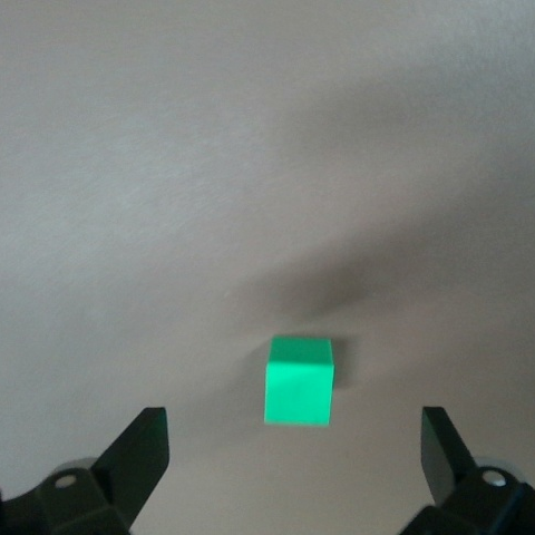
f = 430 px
Side to side, the width of the green cube is about 3.6 cm.
The estimated depth of the green cube from the camera is 22.8 cm.
